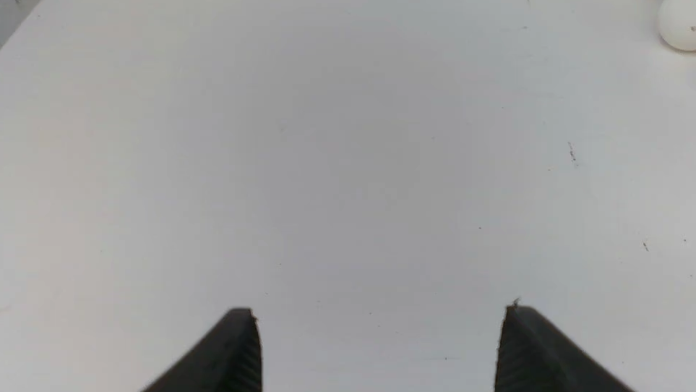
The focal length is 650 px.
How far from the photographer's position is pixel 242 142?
1.307 feet

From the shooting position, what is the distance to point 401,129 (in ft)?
1.279

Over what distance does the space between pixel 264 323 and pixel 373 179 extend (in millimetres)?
105

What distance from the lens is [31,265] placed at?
1.117 ft

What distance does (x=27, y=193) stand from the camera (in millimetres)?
386

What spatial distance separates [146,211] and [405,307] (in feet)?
0.519

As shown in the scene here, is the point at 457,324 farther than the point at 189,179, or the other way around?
the point at 189,179

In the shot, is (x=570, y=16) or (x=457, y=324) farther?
(x=570, y=16)

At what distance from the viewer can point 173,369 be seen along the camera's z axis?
93 mm

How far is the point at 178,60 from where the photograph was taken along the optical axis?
1.573 feet

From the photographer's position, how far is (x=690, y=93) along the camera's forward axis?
0.383 meters

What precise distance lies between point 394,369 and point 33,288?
0.185 meters

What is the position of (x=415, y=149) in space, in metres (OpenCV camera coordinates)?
(0.039, -0.027, 0.374)

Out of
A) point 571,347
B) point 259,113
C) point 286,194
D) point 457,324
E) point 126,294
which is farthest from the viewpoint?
point 259,113

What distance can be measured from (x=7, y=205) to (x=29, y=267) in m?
0.060

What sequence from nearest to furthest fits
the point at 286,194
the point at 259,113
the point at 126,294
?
the point at 126,294, the point at 286,194, the point at 259,113

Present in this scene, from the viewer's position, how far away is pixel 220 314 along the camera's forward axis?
303 millimetres

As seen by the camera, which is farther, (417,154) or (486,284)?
(417,154)

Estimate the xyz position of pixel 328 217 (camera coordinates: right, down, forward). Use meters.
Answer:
(-0.010, 0.011, 0.342)

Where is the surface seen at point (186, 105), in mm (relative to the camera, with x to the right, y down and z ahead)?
(-107, -59, 433)

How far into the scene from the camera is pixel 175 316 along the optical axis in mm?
306

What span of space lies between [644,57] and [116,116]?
34.4cm

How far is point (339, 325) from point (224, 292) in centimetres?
6.0
